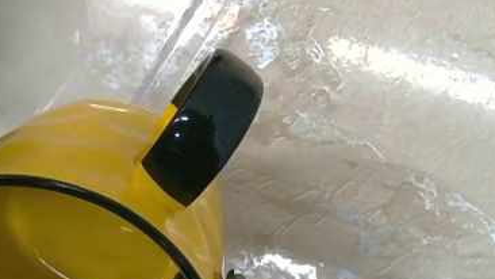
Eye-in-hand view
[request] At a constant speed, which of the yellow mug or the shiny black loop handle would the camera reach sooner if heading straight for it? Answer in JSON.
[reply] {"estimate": "the shiny black loop handle"}
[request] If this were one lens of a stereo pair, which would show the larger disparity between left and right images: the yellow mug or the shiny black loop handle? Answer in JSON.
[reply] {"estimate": "the shiny black loop handle"}
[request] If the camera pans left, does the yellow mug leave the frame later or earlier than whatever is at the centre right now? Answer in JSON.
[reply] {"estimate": "later"}
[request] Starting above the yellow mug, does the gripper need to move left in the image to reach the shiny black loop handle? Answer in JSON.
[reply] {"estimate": "no"}
